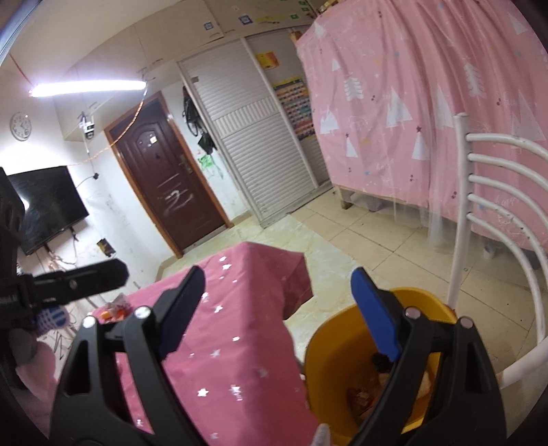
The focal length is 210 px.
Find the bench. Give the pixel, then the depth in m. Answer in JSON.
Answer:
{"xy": [219, 343], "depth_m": 0.198}

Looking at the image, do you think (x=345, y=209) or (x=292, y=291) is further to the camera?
(x=345, y=209)

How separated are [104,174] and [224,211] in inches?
69.05

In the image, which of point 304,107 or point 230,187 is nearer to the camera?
point 304,107

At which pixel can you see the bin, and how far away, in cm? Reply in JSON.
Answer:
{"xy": [346, 343], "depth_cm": 30.8}

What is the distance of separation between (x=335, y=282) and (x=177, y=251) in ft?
7.207

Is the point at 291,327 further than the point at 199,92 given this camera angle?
No

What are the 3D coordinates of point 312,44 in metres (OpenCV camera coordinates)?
(0.260, -1.280, 1.168)

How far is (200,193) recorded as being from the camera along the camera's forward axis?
2590 mm

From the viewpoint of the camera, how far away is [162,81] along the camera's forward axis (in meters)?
1.778

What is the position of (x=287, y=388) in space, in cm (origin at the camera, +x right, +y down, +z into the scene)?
(1.0, 17.5, 16.3)

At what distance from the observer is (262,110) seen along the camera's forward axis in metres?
1.933

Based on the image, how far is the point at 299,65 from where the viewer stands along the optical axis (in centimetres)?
194.6

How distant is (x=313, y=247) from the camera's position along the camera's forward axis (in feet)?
5.218

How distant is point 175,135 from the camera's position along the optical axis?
224.8 centimetres

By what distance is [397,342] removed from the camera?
58mm

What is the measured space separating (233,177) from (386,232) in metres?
1.493

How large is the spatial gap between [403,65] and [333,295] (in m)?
1.293

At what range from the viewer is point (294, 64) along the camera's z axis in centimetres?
192.8
